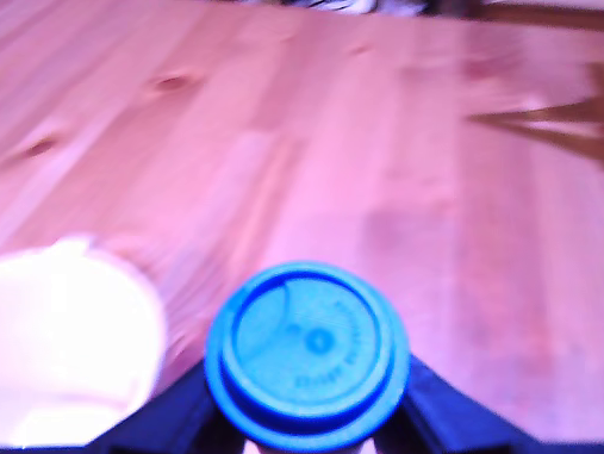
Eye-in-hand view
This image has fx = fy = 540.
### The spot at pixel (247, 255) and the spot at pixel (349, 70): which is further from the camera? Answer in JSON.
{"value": "spot at pixel (349, 70)"}

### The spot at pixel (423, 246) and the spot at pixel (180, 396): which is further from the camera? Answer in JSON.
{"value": "spot at pixel (423, 246)"}

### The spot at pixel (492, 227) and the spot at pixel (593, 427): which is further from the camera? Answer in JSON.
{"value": "spot at pixel (492, 227)"}

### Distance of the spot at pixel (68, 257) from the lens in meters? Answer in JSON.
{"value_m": 0.173}

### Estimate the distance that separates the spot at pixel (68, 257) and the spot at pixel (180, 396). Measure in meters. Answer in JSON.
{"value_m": 0.099}

